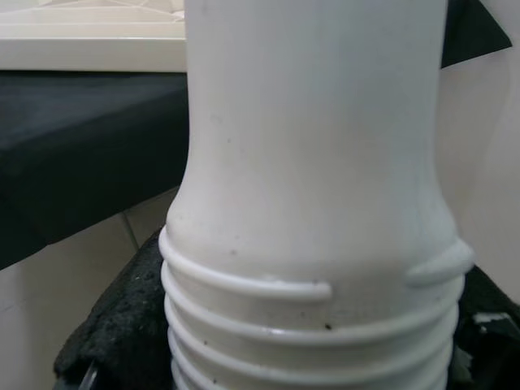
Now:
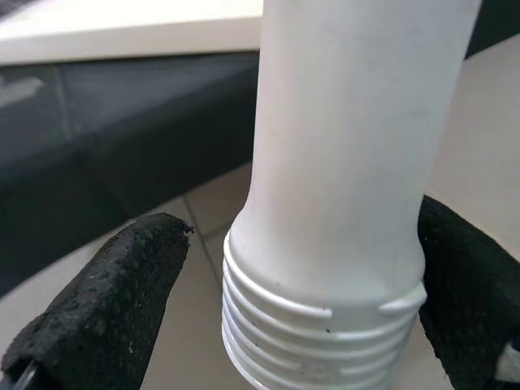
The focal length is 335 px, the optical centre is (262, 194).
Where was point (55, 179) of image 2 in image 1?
out of view
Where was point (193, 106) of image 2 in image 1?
[122, 125]
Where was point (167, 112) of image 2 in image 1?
[93, 130]
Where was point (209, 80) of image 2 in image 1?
[139, 99]
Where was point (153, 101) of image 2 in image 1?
[76, 118]
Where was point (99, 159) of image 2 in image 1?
[11, 179]
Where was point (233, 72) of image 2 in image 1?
[165, 92]
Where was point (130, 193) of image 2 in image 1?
[49, 216]
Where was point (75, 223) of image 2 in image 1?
out of view
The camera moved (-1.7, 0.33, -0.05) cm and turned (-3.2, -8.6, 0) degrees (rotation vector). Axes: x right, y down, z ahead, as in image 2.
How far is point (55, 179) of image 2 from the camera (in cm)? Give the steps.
In image 1: out of view, so can't triangulate
Estimated depth ≈ 31.2 cm
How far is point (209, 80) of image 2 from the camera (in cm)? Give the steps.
In image 1: (139, 99)
Lens distortion: small
Corrected for the turn = (139, 99) rotated by (3.2, 8.6, 0) degrees = (192, 83)
Parallax in x = 192 - 209 = -17 px
Pixels from centre = 192 - 262 = -70 px
Depth = (focal length · move right - pixels from centre · move ahead) / parallax = (335 · (-1.7) - (-70) · (-0.05)) / (-17) = (-569.5 - 3.5) / (-17) = -573 / (-17) = 33.7 cm
